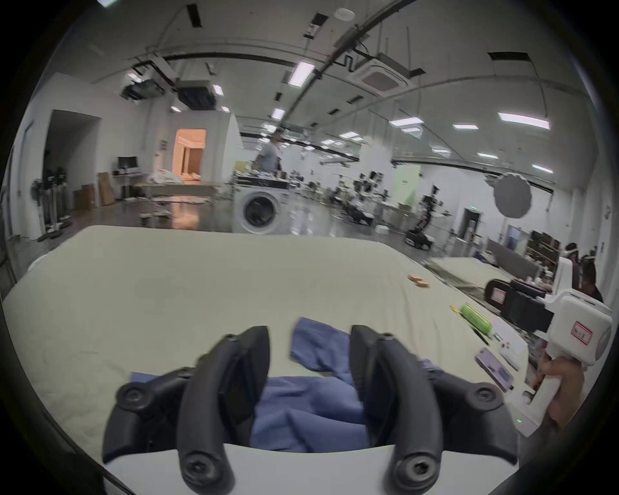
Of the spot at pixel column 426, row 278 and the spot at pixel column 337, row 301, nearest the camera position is the spot at pixel column 337, row 301.
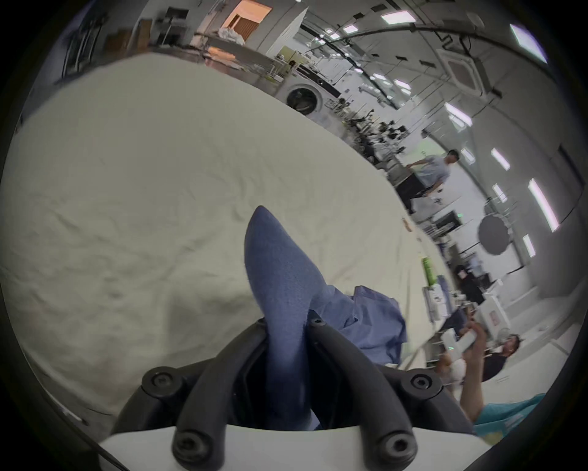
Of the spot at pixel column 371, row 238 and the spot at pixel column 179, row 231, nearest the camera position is the spot at pixel column 179, row 231.
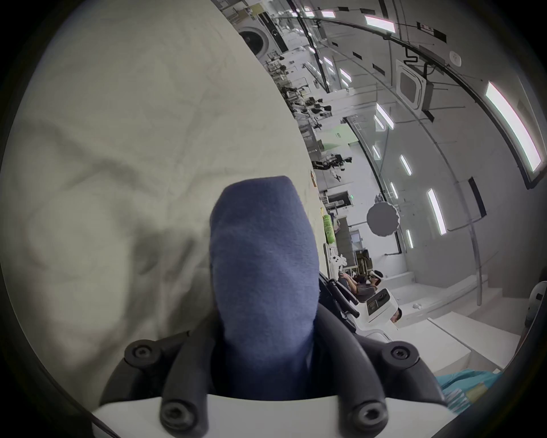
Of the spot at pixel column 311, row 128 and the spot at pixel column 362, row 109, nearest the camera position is the spot at pixel column 311, row 128.
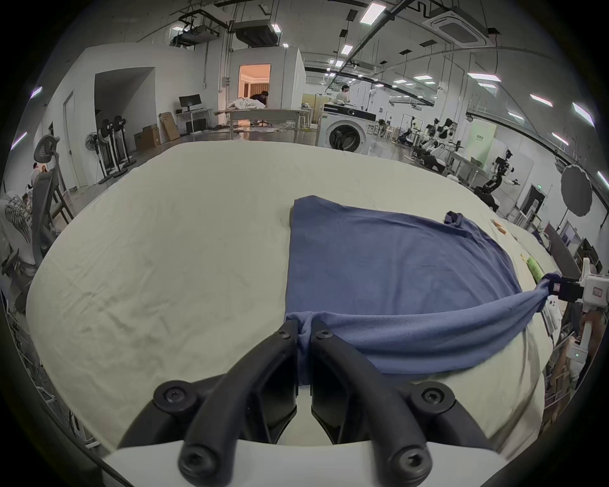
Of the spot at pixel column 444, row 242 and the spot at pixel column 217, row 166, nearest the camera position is the spot at pixel column 444, row 242.
